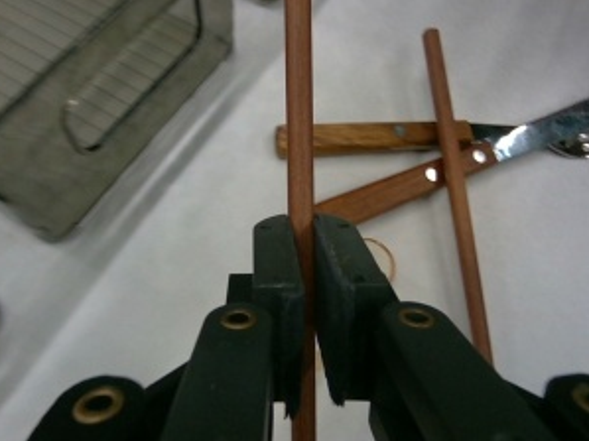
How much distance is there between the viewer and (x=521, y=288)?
0.657 ft

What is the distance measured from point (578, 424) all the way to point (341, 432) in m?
0.13

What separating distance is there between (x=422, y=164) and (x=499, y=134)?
48 millimetres

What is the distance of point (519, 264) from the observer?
8.09 inches

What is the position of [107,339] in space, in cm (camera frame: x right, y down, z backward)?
(-7.8, 5.0, -17.3)

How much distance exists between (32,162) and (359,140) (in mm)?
144

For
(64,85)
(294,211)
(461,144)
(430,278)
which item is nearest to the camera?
(294,211)

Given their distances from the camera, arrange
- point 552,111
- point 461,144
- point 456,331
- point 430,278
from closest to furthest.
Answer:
1. point 456,331
2. point 430,278
3. point 461,144
4. point 552,111

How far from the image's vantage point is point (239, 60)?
24.4 cm

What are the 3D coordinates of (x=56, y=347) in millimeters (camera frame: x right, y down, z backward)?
(-99, 53, -170)

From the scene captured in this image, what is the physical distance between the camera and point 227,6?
0.700ft

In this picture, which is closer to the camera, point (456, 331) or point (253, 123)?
point (456, 331)

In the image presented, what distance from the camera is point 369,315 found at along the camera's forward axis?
0.07 metres

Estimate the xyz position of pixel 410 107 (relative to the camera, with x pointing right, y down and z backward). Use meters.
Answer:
(0.064, -0.063, -0.241)

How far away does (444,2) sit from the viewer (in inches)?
11.00

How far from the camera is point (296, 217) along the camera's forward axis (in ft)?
0.30

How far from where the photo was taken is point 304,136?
91 mm

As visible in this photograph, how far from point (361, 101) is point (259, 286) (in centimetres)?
18.8

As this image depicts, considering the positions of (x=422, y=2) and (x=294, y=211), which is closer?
(x=294, y=211)

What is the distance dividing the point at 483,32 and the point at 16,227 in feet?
0.93

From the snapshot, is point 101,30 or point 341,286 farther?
point 101,30

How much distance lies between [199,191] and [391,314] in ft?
0.50

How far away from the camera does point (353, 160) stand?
22.2cm
